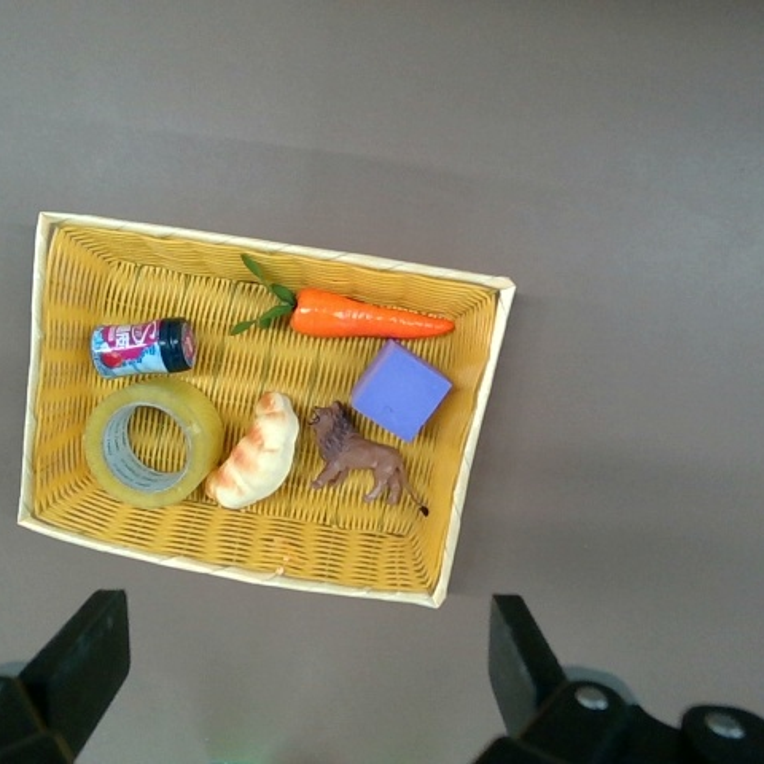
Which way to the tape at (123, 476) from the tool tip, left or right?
left
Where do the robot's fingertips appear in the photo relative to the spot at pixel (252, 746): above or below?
above
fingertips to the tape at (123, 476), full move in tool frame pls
left by 194 mm, down by 68 mm and forward by 384 mm
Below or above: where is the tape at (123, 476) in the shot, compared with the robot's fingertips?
above
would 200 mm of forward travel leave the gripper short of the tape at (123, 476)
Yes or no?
yes
